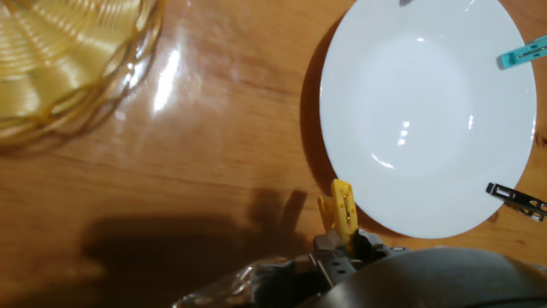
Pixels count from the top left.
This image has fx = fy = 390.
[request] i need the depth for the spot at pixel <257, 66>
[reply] It's about 0.285 metres away.
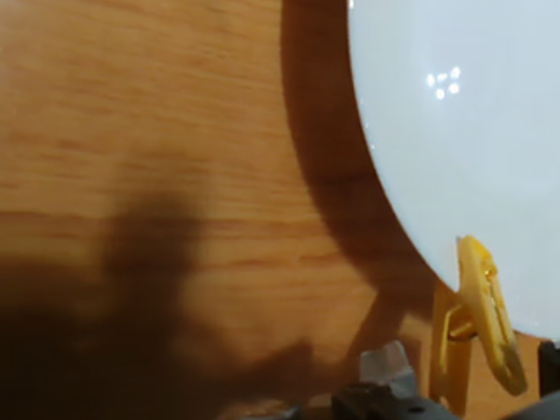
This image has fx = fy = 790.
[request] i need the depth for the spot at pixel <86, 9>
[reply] It's about 0.202 metres away.
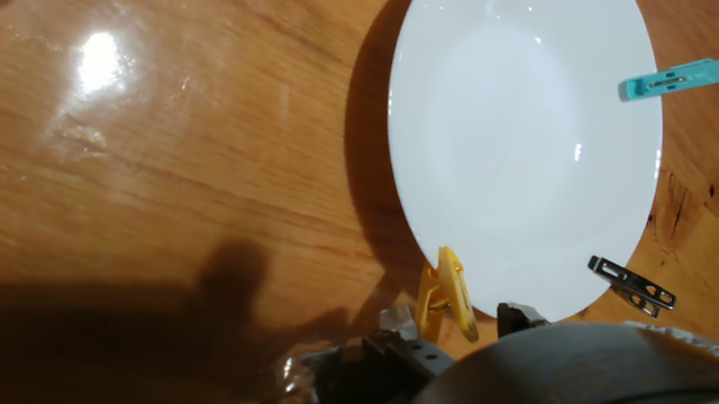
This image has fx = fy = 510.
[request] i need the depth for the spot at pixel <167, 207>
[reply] It's about 0.202 metres away.
